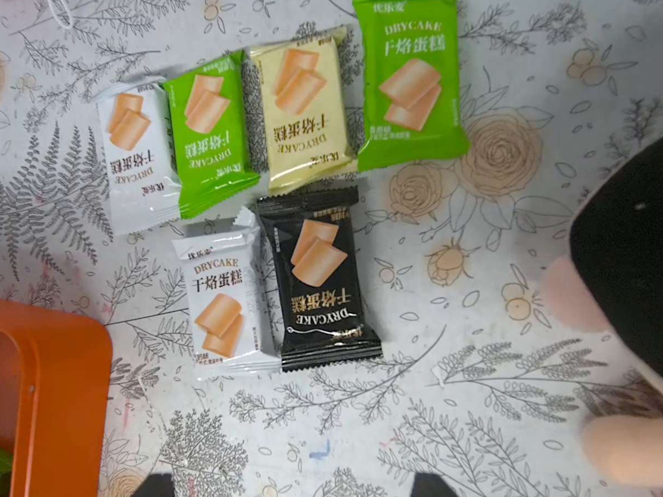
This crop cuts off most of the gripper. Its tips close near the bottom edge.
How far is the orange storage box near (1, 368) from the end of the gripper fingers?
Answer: roughly 10.9 inches
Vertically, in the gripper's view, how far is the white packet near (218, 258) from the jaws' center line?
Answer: 0.2 inches up
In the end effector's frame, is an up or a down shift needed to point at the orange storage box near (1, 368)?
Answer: down
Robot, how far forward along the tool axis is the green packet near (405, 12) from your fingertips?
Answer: roughly 6.0 inches
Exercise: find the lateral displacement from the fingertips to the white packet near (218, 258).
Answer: 1.7 inches to the left
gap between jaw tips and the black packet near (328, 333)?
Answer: roughly 4.0 inches
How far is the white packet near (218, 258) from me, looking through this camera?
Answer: roughly 8.2 inches
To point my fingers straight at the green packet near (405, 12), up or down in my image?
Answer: up
